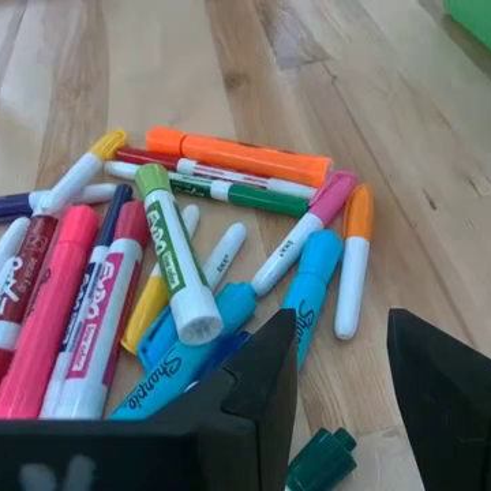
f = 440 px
camera image wise should i go up or down to be aiming at the loose dark green cap at x=326, y=457
down

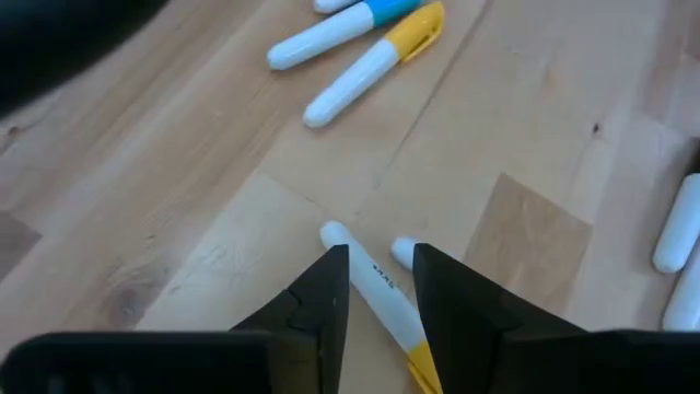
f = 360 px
camera image wise should i go up or down to be aiming at the yellow cap at x=424, y=368
down

